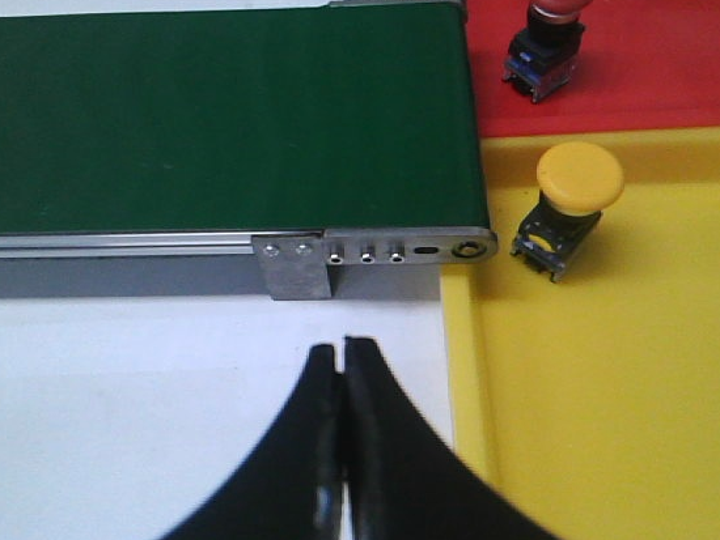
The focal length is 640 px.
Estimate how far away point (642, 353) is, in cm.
32.7
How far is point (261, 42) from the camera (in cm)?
36.0
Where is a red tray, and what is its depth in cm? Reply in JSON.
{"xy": [672, 41], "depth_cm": 44.0}
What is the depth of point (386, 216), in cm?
29.8
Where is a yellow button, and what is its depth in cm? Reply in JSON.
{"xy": [579, 173], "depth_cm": 29.5}
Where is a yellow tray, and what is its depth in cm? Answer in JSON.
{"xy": [605, 388], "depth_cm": 31.9}
